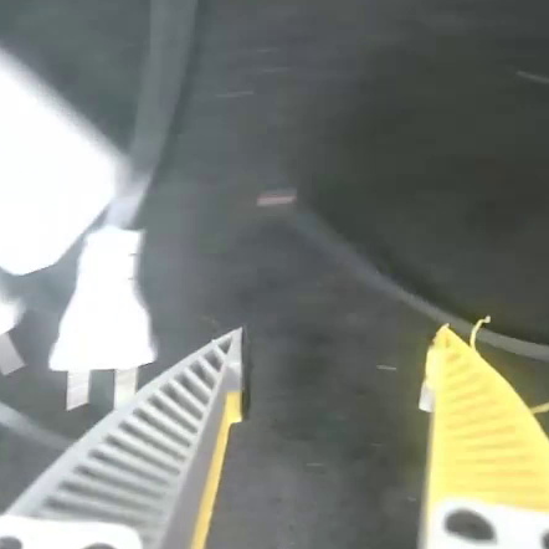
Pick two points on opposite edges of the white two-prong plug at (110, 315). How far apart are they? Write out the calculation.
Actual size ~ 2.4 cm
Edge pixels: (61, 318), (146, 314)
Apparent size = sqrt((146 - 61)**2 + (318 - 314)**2) = 85 px
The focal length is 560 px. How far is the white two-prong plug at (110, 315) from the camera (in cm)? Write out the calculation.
Depth = focal length * actual size / apparent size = 560 * 2.4 / 85 = 15.8 cm
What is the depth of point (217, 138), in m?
0.14
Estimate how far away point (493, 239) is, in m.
0.16
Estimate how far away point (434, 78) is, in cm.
13.4
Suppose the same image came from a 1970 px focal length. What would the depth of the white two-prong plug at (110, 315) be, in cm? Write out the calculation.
Depth = focal length * actual size / apparent size = 1970 * 2.4 / 85 = 55.6 cm
